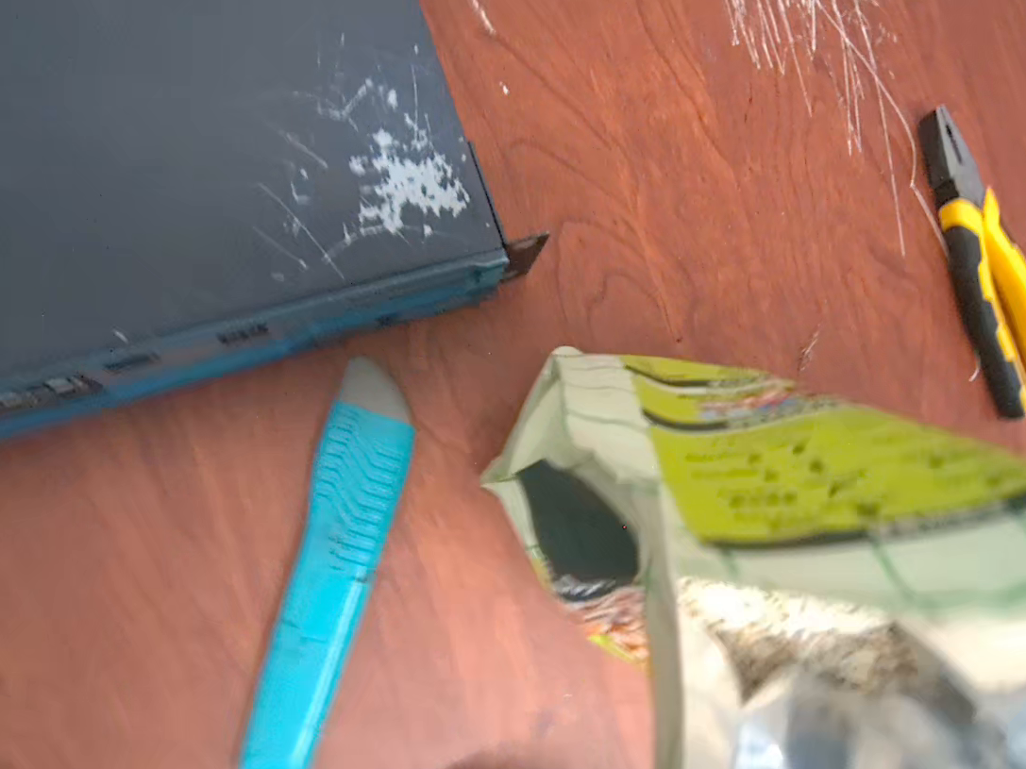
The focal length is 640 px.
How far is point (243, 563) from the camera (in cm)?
24.4
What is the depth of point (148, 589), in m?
0.234
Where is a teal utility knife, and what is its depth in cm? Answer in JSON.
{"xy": [366, 447], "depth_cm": 24.8}
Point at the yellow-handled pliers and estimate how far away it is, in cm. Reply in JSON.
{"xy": [1008, 322], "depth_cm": 38.5}
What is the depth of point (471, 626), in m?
0.268
